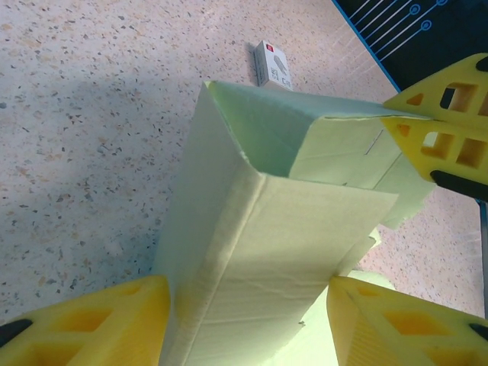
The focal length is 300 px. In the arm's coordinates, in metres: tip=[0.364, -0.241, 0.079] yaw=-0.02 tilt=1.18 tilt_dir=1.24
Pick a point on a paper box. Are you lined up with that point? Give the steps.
Paper box: pixel (270, 59)
Going straight down, the gripper lands at: (247, 291)
Error right in the picture ≈ 0.057 m
Error up in the picture ≈ 0.231 m
Picture right, in the arm's axes = (cos(yaw), sin(yaw)) = (cos(-0.02), sin(-0.02)) = (1.000, -0.020)
Picture up, in the arm's axes = (-sin(yaw), cos(yaw)) = (0.020, 1.000)
Move = error right · picture right + error up · picture up = 0.057 · (1.000, -0.020) + 0.231 · (0.020, 1.000) = (0.062, 0.230) m
Target = tip + move = (0.364, -0.241) + (0.062, 0.230) = (0.426, -0.011) m
Length of the move = √(0.062² + 0.230²) = 0.238 m
Lined up (within 0.02 m)? 0.238 ≥ 0.02, so no
